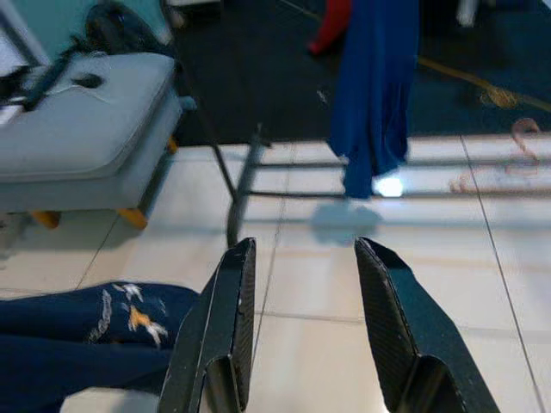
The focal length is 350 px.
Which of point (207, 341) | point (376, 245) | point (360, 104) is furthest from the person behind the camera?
point (360, 104)

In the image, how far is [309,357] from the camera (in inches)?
29.77

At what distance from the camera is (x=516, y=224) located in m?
0.89

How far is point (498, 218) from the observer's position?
90.8 cm

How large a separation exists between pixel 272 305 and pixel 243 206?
13.61 inches

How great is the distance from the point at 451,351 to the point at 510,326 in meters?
0.85

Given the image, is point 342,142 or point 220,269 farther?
point 342,142

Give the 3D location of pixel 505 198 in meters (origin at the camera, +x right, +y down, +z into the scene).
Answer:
(0.624, -0.010, 0.947)

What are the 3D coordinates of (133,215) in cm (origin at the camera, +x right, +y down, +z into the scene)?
(-42.2, 4.0, 103.0)

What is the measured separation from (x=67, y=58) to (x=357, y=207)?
3.307 feet

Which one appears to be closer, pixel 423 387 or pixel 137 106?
pixel 423 387

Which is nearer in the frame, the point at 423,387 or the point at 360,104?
the point at 423,387

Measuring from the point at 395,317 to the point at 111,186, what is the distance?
92.0 cm

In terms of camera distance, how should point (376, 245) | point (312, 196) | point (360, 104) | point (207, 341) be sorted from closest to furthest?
point (207, 341)
point (376, 245)
point (360, 104)
point (312, 196)

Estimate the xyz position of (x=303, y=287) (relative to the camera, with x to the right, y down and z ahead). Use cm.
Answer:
(6.8, 21.2, 86.4)

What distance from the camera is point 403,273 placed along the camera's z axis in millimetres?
86

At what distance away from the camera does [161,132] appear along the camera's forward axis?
106.0cm

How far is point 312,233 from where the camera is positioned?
3.168 ft

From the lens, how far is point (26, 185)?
86.8cm

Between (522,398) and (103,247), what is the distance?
3.543 feet

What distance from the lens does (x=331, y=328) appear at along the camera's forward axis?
0.79m

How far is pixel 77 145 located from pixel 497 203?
1.08 meters

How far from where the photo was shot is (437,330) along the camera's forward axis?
7.0cm
